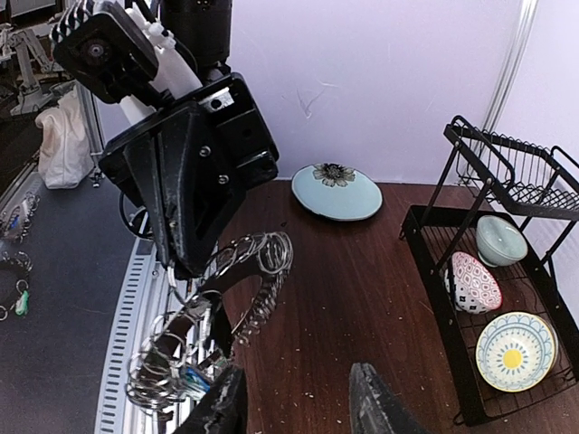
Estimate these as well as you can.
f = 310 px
Q1. Which one is closer to the lens, the point at (166, 178) or the point at (51, 212), in this image?
A1. point at (166, 178)

Q2. How far from the camera would you say the point at (301, 117) is (centimetres)? Leave out the unit.
A2. 67.9

Q3. How much is the distance from the point at (489, 67) to the point at (51, 212) (centimetres)? Leave out the unit.
A3. 110.3

Q4. Who's farther from the camera here, the point at (489, 67) or the point at (128, 148)?
A4. point at (489, 67)

Q5. Compute the norm of the vector from the point at (372, 308) to the point at (301, 117). Use centimetres. Leave out the unit.
A5. 44.2

Q6. whether the point at (475, 377) is farther from the viewer than the point at (372, 308)
Return a boolean.
A6. false

